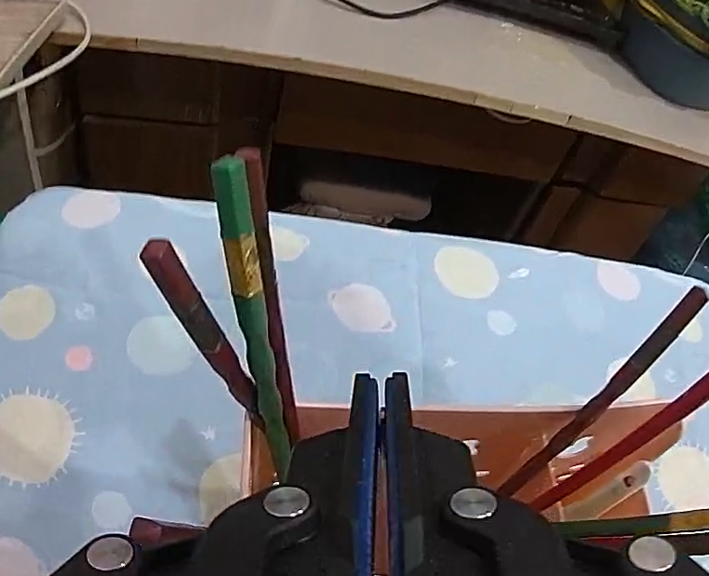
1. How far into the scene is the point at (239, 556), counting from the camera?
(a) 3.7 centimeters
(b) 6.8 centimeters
b
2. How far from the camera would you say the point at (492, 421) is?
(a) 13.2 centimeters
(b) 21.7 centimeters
b
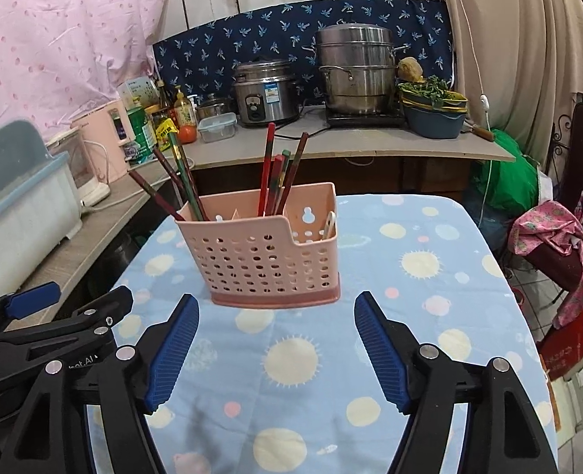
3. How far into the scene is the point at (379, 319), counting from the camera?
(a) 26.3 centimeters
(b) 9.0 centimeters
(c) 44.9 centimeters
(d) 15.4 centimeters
b
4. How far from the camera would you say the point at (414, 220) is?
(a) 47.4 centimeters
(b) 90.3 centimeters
a
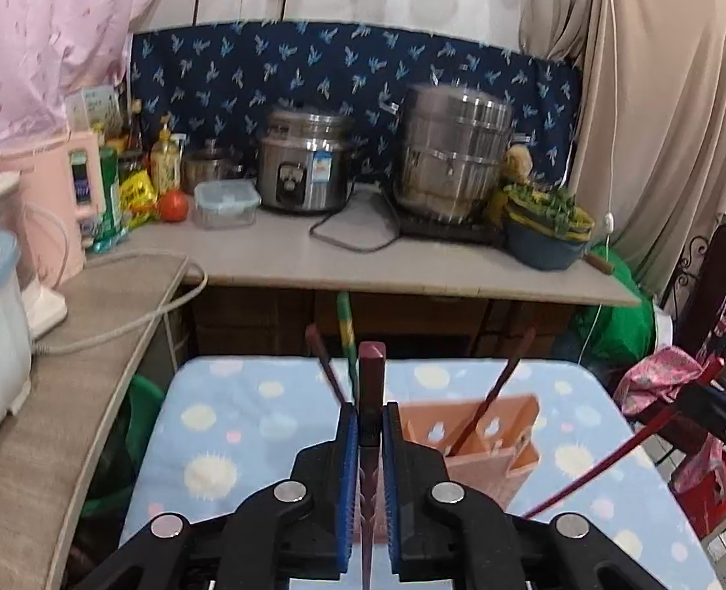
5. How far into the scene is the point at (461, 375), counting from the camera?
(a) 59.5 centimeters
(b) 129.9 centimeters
a
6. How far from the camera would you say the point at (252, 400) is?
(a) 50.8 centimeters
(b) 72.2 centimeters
a
